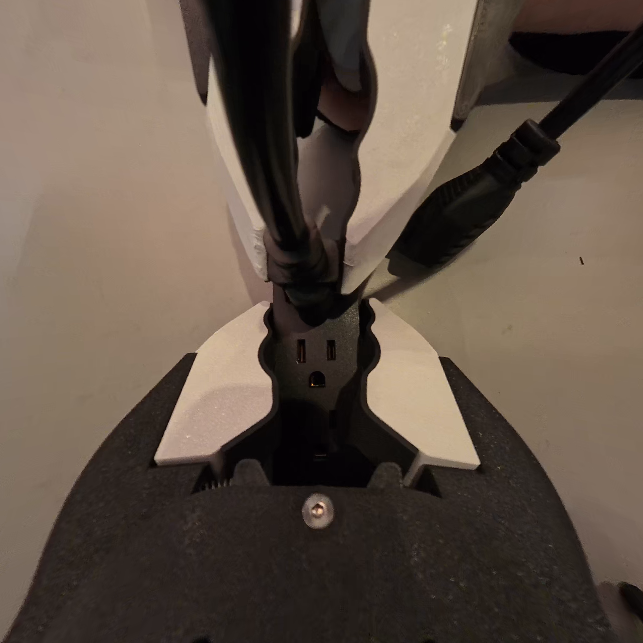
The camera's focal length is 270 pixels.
What's the z-distance of the spot at pixel (385, 402) from the camera? (Unit: inches) Leave out the unit.

3.0

Of the two, the spot at pixel (175, 150) and the spot at pixel (399, 212), which is closest to the camera?

spot at pixel (399, 212)

Please compute the straight-line distance between the spot at pixel (399, 212) and the spot at pixel (64, 492). (Unit: inches) Leave out the unit.

7.6

